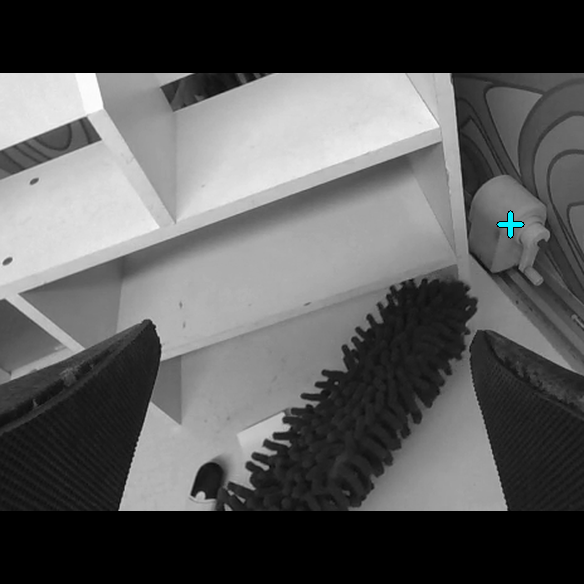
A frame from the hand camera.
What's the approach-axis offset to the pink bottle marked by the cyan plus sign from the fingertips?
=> 273 mm
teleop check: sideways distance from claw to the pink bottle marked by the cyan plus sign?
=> right: 186 mm
